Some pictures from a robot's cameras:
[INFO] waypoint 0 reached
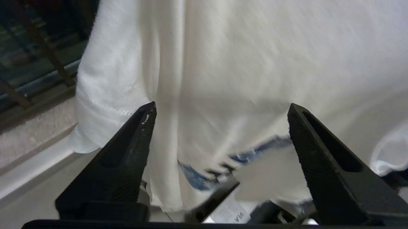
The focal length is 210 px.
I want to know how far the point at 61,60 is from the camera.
The distance between the lens and the point at 61,60 is 64.5 cm.

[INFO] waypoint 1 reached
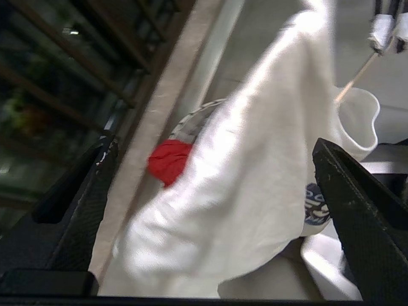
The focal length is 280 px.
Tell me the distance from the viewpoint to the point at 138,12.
The estimated depth of the point at 138,12 from the camera is 86.3 cm.

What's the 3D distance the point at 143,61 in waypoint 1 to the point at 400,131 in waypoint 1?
Going straight from the point at 143,61 in waypoint 1 to the point at 400,131 in waypoint 1 covers 88.1 cm.

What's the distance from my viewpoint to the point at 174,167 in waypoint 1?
Looking through the camera, the point at 174,167 in waypoint 1 is about 76.0 cm away.

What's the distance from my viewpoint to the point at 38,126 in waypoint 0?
From where the picture was taken, the point at 38,126 in waypoint 0 is about 65.7 cm away.

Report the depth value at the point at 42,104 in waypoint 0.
The distance from the camera to the point at 42,104 in waypoint 0 comes out to 64.9 cm.

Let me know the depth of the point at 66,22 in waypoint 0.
The z-distance from the camera to the point at 66,22 in waypoint 0 is 57.0 cm.

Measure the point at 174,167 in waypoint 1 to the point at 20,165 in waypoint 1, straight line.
From the point at 174,167 in waypoint 1 to the point at 20,165 in waypoint 1 it is 39.4 cm.

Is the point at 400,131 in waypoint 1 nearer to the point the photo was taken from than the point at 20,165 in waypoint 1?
nope

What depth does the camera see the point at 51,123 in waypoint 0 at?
Seen from the camera, the point at 51,123 in waypoint 0 lies at a depth of 66.9 cm.

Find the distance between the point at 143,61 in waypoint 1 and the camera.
The point at 143,61 in waypoint 1 has a depth from the camera of 89.5 cm.

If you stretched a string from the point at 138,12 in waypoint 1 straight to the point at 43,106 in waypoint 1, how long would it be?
Measured point to point, the point at 138,12 in waypoint 1 and the point at 43,106 in waypoint 1 are 42.1 cm apart.

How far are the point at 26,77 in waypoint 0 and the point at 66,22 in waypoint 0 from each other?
The straight-line distance between the point at 26,77 in waypoint 0 and the point at 66,22 in waypoint 0 is 21.2 cm.

